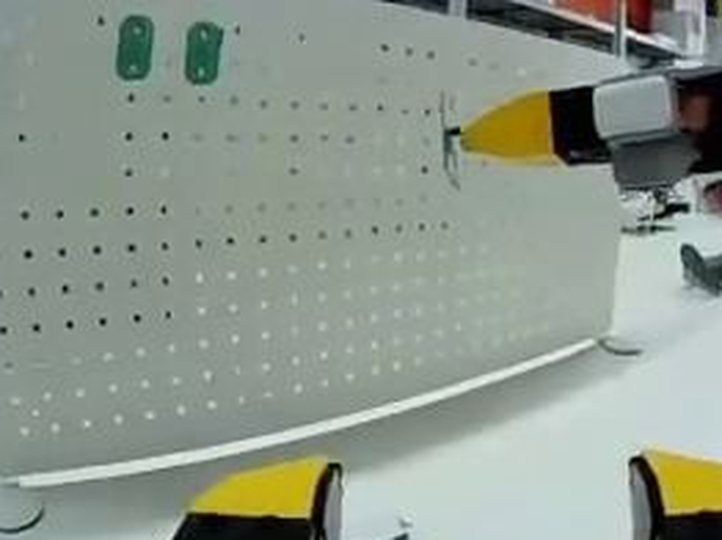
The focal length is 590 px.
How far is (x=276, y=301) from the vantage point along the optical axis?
464 millimetres

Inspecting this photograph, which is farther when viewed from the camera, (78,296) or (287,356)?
(287,356)

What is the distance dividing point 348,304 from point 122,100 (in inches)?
9.78

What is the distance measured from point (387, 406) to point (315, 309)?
0.464 feet

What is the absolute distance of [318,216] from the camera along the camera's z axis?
0.467m

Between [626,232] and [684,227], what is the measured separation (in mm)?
247

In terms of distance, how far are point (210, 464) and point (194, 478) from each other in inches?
0.96

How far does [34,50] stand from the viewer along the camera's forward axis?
0.326 metres

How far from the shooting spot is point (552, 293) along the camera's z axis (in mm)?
642

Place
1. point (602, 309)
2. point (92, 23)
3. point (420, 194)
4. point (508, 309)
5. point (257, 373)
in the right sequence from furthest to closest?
point (602, 309) → point (508, 309) → point (420, 194) → point (257, 373) → point (92, 23)

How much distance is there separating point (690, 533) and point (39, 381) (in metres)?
0.421

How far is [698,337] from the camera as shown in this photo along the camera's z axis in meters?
0.706

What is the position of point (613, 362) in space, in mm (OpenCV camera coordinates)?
(297, 118, 648)

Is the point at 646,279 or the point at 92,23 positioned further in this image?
the point at 646,279

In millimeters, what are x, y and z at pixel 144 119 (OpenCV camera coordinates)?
(-154, -98, 378)

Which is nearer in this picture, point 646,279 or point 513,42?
point 513,42

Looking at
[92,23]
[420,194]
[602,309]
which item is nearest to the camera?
[92,23]

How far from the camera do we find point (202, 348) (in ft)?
1.441

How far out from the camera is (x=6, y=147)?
332mm

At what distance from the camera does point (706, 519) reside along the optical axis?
6.6cm

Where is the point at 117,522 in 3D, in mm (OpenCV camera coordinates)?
(-179, 181, 363)

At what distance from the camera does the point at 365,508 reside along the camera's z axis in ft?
1.323

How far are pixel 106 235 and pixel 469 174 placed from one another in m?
0.331
